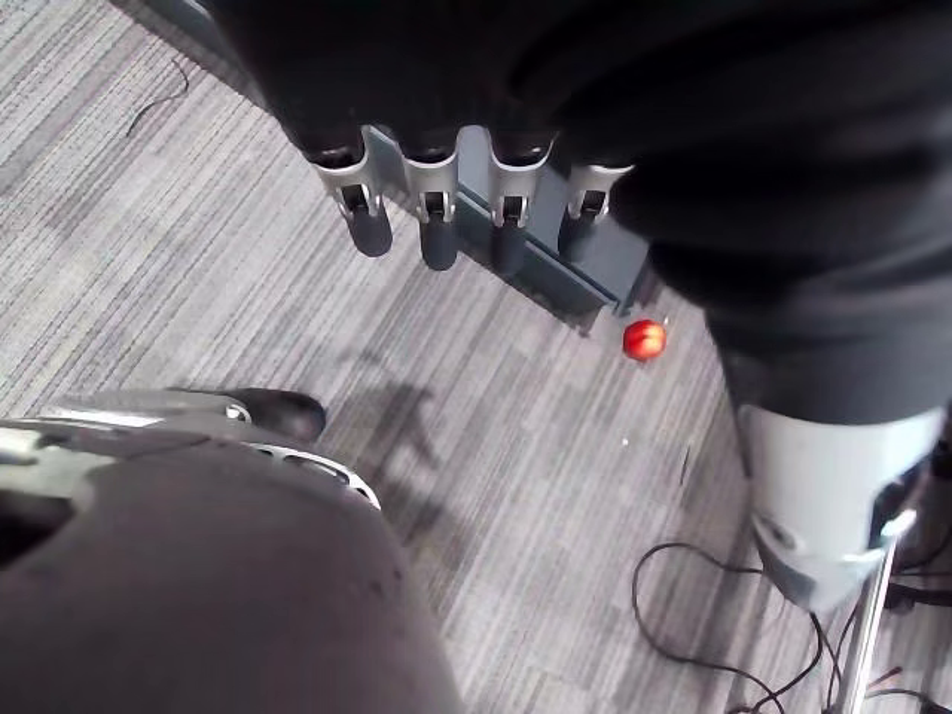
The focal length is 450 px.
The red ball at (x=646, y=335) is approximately 64 millimetres in width.
